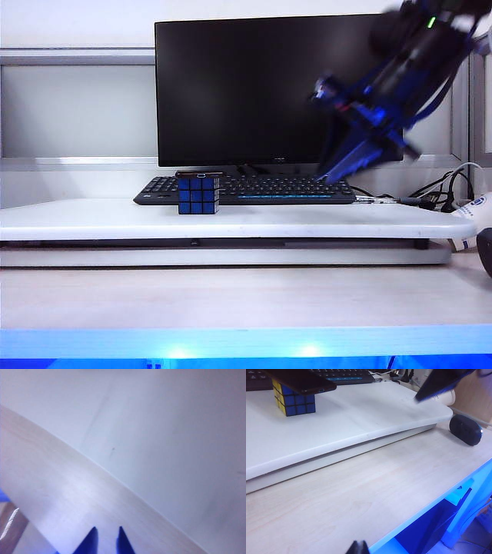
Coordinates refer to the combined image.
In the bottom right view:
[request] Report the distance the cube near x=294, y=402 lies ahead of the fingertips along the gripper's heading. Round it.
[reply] Roughly 30 centimetres.
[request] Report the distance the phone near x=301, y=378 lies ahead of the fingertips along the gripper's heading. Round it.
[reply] Roughly 30 centimetres.
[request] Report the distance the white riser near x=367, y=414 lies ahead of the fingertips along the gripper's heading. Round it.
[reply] Roughly 35 centimetres.
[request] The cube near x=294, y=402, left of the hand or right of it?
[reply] Left.
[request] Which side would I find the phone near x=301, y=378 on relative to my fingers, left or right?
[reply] Left.
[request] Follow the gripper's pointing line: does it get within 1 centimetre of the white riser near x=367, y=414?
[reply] No.
